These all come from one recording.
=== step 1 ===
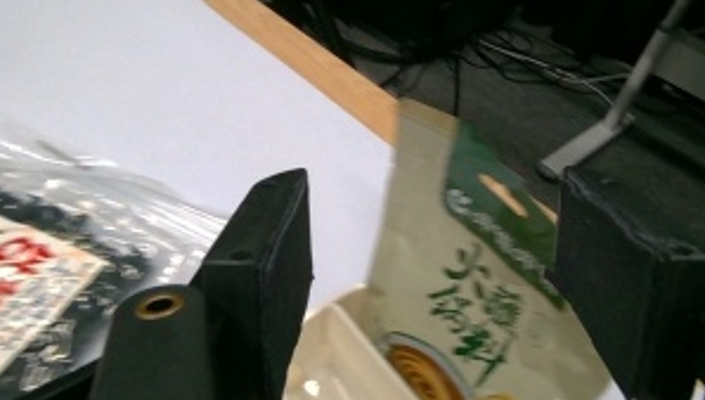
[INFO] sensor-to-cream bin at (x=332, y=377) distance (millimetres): 302
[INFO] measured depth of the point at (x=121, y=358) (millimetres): 59
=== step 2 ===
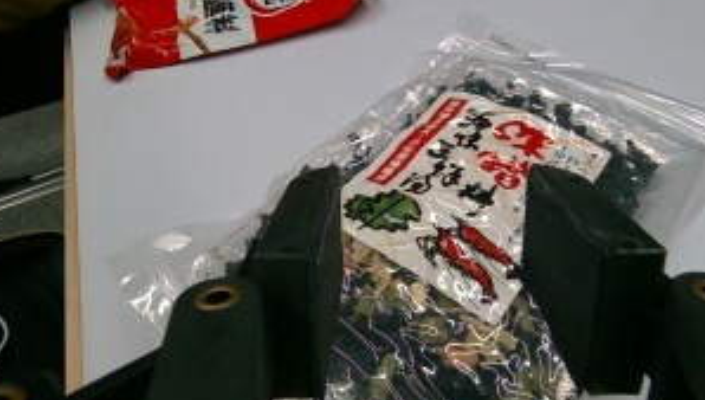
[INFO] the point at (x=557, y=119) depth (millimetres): 271
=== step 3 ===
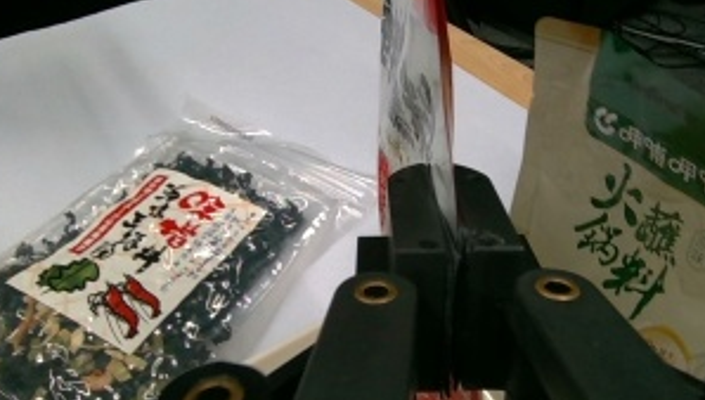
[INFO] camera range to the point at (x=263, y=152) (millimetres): 406
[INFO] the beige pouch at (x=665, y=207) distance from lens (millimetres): 193
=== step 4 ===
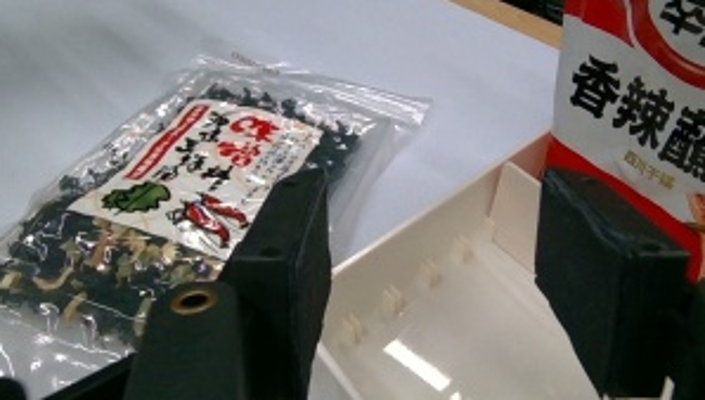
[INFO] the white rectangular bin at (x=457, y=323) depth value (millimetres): 258
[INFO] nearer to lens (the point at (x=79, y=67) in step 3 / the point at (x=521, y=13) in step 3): point at (x=79, y=67) in step 3
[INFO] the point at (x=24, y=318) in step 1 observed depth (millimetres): 291
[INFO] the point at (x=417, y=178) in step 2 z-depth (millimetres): 249
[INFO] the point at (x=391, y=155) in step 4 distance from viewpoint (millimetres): 350
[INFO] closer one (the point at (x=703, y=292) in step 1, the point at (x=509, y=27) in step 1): point at (x=703, y=292) in step 1
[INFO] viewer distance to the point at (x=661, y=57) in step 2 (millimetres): 315
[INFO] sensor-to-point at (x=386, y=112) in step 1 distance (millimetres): 507
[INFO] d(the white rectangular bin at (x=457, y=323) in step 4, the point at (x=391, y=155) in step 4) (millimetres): 133
